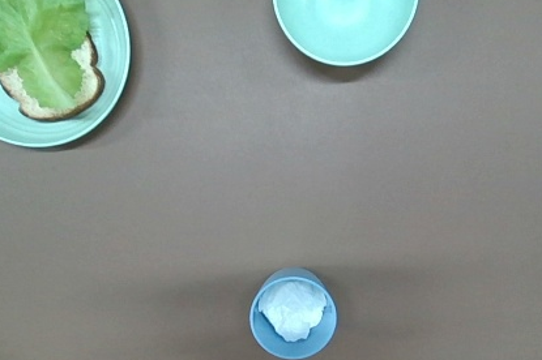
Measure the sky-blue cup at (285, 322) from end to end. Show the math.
Physical span ≈ 8.6 cm
Endpoints: (262, 346), (323, 285)
Span in pixels = √((323 - 262)² + (346 - 285)²) = 86 px
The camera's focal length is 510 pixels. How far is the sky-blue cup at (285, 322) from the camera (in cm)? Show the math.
Depth = focal length × physical span / span in pixels = 510 × 8.6 / 86 = 51.0 cm
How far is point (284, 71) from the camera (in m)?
0.53
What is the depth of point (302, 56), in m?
0.53
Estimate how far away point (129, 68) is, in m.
0.53
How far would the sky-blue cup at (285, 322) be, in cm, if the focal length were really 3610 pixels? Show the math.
Depth = focal length × physical span / span in pixels = 3610 × 8.6 / 86 = 361.0 cm
